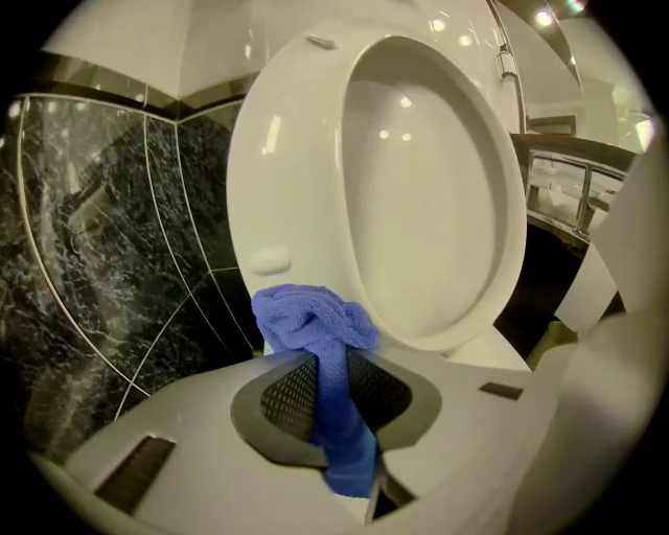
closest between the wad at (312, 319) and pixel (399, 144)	the wad at (312, 319)
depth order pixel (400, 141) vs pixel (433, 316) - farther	pixel (433, 316)
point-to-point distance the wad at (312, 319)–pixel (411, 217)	13.5 centimeters
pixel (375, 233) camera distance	14.5 centimeters
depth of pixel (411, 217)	14.7 centimeters
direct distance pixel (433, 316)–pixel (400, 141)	19.7 centimeters
